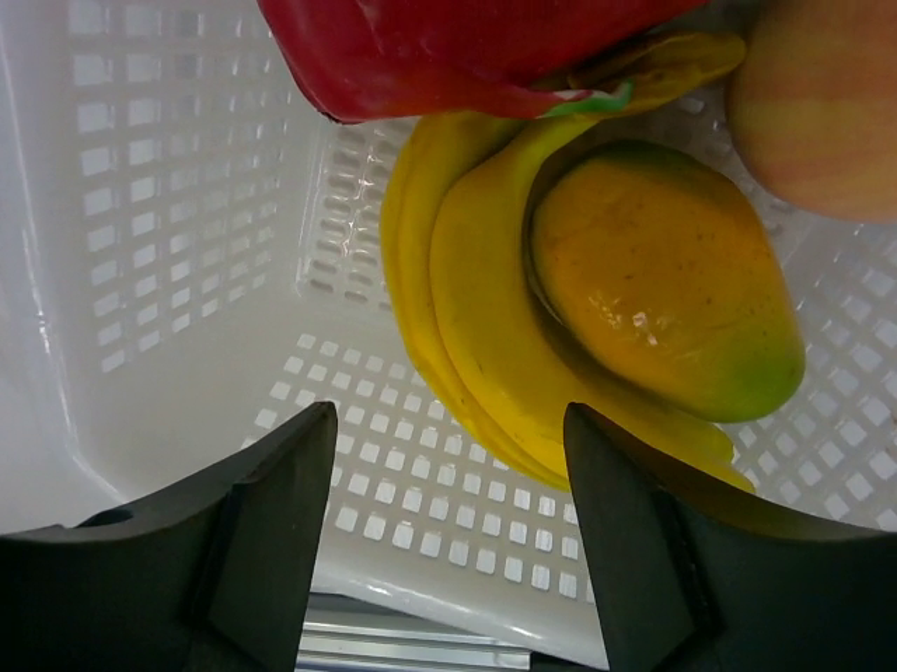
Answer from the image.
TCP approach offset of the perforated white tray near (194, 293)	5.1 centimetres
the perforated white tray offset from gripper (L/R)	Left: 8.6 centimetres
